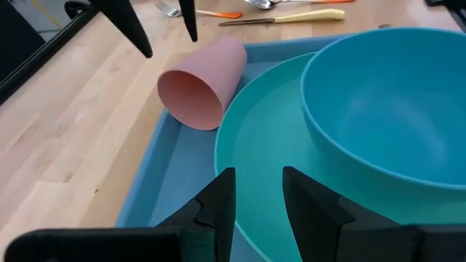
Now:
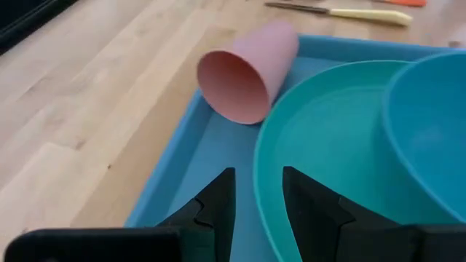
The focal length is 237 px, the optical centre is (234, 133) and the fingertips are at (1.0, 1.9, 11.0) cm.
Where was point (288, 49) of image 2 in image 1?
[235, 59]
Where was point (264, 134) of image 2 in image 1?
[219, 134]
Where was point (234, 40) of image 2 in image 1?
[186, 60]
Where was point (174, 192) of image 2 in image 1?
[154, 202]
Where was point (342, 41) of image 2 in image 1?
[284, 42]
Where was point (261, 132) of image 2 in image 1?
[215, 133]
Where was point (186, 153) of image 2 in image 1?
[160, 164]
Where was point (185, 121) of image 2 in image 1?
[156, 136]
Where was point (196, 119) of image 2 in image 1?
[166, 133]
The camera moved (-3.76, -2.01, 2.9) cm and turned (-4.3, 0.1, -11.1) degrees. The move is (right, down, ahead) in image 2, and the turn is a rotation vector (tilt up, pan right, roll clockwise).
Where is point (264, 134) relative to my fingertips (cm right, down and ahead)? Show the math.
In image 1: (219, 134)
Lens distortion: small
With the camera's turn undone = (219, 134) rotated by (4.3, -0.1, 11.1) degrees = (220, 113)
Disparity in x = 220 - 264 = -44 px
Pixels from centre = 220 - 234 = -14 px
Depth = (focal length * move right - pixels from centre * move ahead) / disparity = (237 * (-3.76) - (-14) * 2.9) / (-44) = (-891.12 - (-40.6)) / (-44) = -850.52 / (-44) = 19.3 cm
Right of the camera = (x - centre x) * depth / focal length = (264 - 234) * 19.3 / 237 = 2.4 cm
Down from the camera = (y - centre y) * depth / focal length = (134 - 133) * 19.3 / 237 = 0.1 cm
Offset = (right, down, depth) - fingertips = (2.4, 0.1, 19.3) - (1.0, 1.9, 11.0) = (1.4, -1.8, 8.3) cm
Is that point where the fingertips would close? no
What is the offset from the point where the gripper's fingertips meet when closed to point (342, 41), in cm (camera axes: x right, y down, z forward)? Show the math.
In image 1: (284, 42)
Lens distortion: small
With the camera's turn undone = (284, 42) rotated by (4.3, -0.1, 11.1) degrees = (304, 33)
Disparity in x = 304 - 342 = -38 px
Pixels from centre = 304 - 234 = 70 px
Depth = (focal length * move right - pixels from centre * move ahead) / disparity = (237 * (-3.76) - 70 * 2.9) / (-38) = (-891.12 - 203) / (-38) = -1094.12 / (-38) = 28.8 cm
Right of the camera ~ 13.2 cm
Down from the camera ~ -11.3 cm
Offset = (right, down, depth) - fingertips = (13.2, -11.3, 28.8) - (1.0, 1.9, 11.0) = (12.2, -13.2, 17.8) cm
Is that point where the fingertips would close? no
